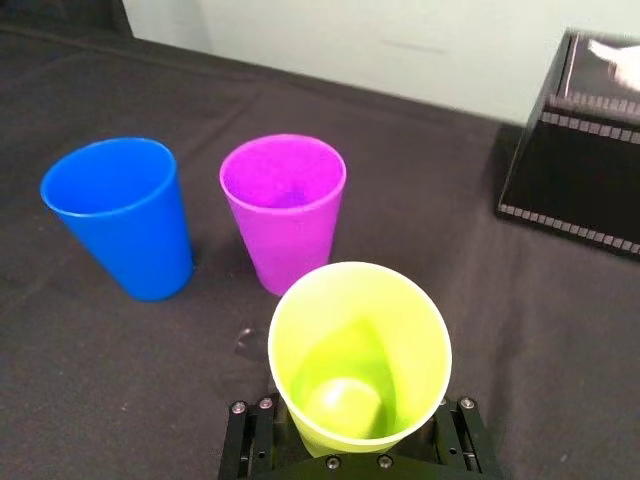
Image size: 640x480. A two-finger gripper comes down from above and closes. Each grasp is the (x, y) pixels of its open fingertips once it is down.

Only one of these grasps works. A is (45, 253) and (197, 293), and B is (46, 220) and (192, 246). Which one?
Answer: B

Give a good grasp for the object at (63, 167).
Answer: [[48, 247], [203, 189]]

